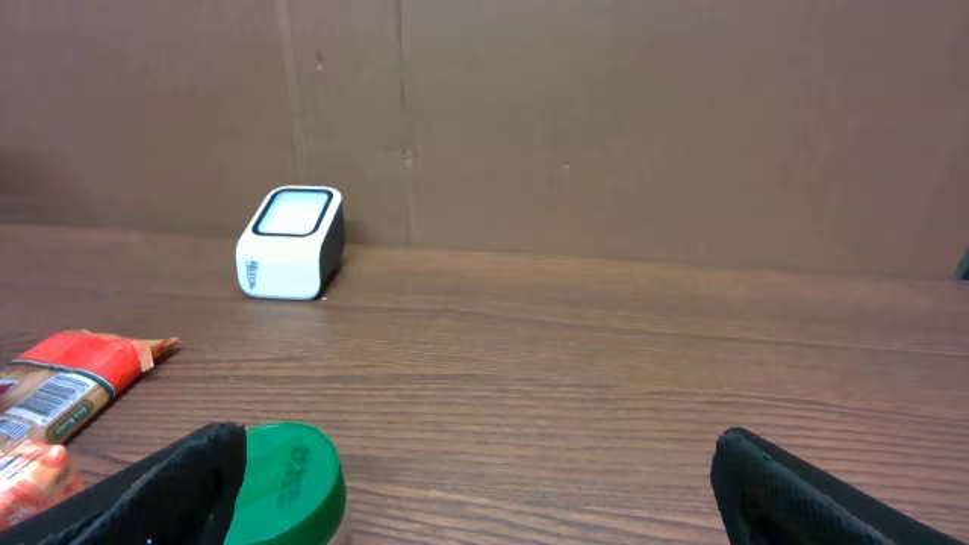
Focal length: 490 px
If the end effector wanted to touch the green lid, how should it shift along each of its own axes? I'd say 77 millimeters to the left, 97 millimeters down and 70 millimeters forward.
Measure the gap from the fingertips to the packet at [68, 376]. Distance is 397 millimeters.
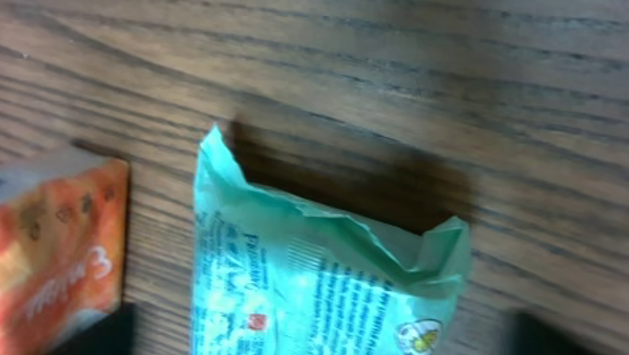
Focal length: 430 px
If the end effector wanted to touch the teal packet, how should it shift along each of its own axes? I'd say 1 millimeter to the right, 2 millimeters up and 10 millimeters forward.
